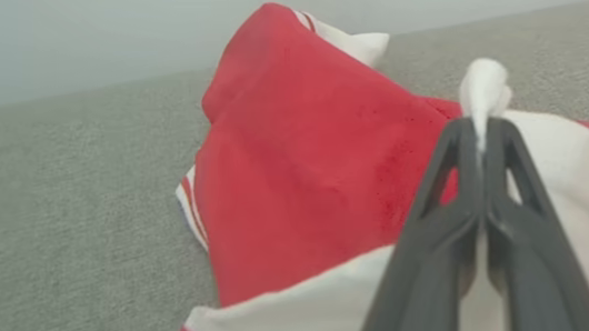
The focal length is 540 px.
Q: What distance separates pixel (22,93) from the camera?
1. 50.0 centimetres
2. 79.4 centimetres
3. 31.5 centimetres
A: 1
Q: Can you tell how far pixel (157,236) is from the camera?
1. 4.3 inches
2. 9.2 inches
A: 2
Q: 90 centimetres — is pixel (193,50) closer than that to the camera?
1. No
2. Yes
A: 2
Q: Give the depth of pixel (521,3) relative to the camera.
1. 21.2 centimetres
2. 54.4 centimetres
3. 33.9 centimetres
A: 2
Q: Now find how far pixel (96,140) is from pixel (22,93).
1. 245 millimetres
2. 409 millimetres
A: 1
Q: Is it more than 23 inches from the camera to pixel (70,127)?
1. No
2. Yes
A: 1
